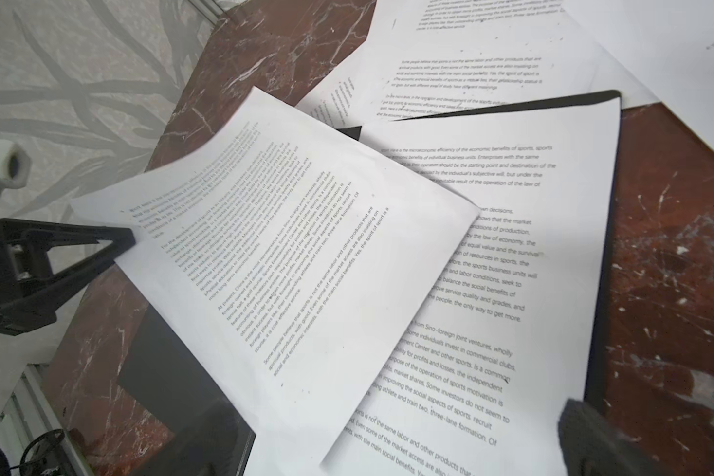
- Along the tool's pointing axis, how far past the tip is the sheet at pixel (297, 242) in centimetres? Roughly is fine.
- 19 centimetres
- Is the sheet at pixel (297, 242) positioned to the left or right of the gripper in this frame?
- left
